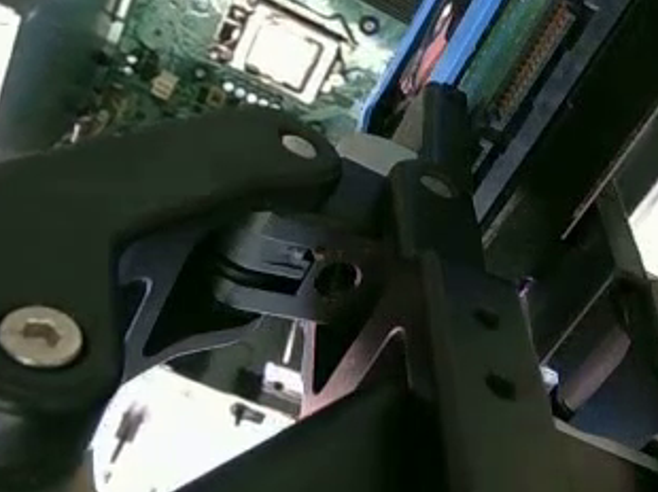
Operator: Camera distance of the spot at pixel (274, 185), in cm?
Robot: Around 10.3 cm.
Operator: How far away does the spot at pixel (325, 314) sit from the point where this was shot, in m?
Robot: Roughly 0.113 m.
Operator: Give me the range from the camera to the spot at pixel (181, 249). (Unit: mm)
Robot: 97 mm.
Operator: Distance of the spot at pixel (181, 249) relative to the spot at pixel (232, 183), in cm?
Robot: ~0.9 cm
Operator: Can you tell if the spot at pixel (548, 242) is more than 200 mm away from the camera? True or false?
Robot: false
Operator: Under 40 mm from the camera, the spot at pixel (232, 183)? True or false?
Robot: false
